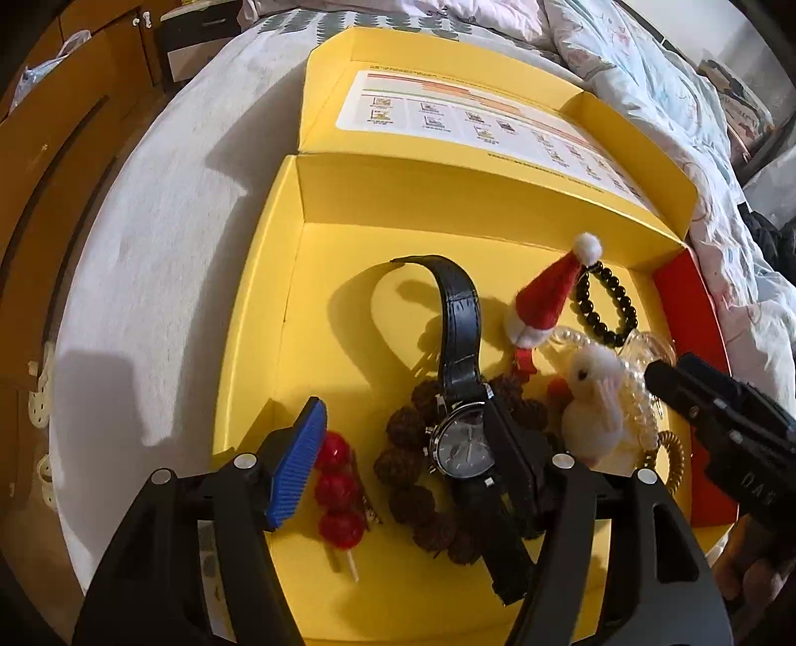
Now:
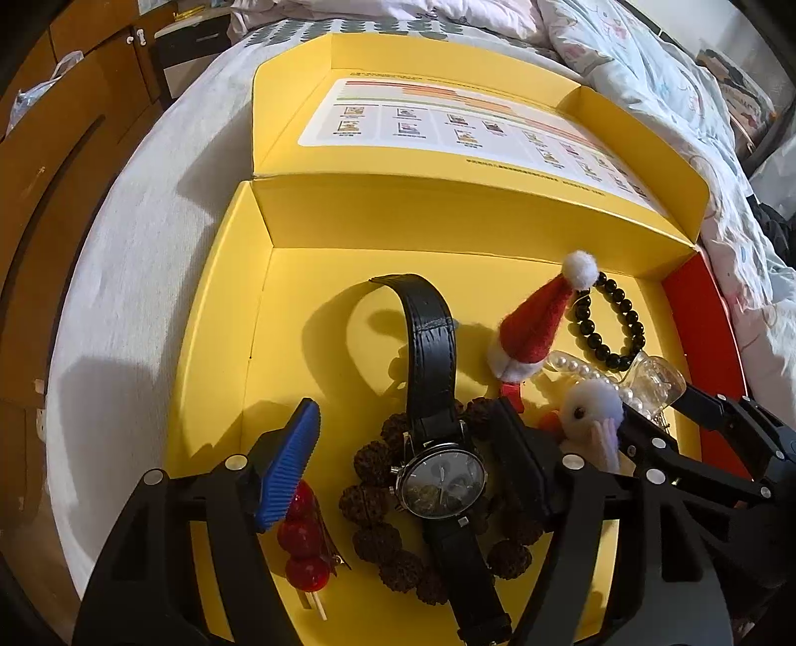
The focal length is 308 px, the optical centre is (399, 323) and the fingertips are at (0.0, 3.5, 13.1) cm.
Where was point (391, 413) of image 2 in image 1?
[422, 381]
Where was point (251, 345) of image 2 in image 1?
[285, 308]
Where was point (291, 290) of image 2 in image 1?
[322, 262]
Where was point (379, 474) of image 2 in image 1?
[413, 435]
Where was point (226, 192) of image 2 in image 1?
[260, 166]
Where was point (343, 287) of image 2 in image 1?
[371, 261]
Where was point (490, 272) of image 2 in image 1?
[503, 254]
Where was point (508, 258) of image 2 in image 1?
[518, 244]
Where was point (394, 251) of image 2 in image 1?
[417, 232]
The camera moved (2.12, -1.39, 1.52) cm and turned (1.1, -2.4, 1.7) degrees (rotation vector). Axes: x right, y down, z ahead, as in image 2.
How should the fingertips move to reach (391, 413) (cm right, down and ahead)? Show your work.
Same point in image 1: (422, 381)
Lens distortion: small
With the camera's turn undone = (422, 381) rotated by (-1.1, 2.4, -1.7) degrees = (437, 386)
Disparity in x = 437 − 391 = 46 px
Pixels from centre = 437 − 399 = 38 px
Depth = (focal length × move right − pixels from centre × move ahead) ÷ disparity = (308 × 2.12 − 38 × 1.52) ÷ 46 = (652.96 − 57.76) ÷ 46 = 595.2 ÷ 46 = 12.9 cm
Right of the camera = (x − centre x) × depth ÷ focal length = (391 − 399) × 12.9 ÷ 308 = -0.3 cm
Down from the camera = (y − centre y) × depth ÷ focal length = (413 − 323) × 12.9 ÷ 308 = 3.8 cm
Offset = (right, down, depth) − fingertips = (-0.3, 3.8, 12.9) − (0.0, 3.5, 13.1) = (-0.3, 0.3, -0.2) cm
Between the fingers? yes
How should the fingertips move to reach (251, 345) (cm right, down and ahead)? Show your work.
Same point in image 1: (285, 308)
Lens distortion: too large to triangulate
Depth by eye ≈ 14.5 cm
Right of the camera ≈ -7.6 cm
Down from the camera ≈ 1.1 cm
Offset = (right, down, depth) − fingertips = (-7.6, 1.1, 14.5) − (0.0, 3.5, 13.1) = (-7.6, -2.4, 1.4) cm
Between the fingers? no
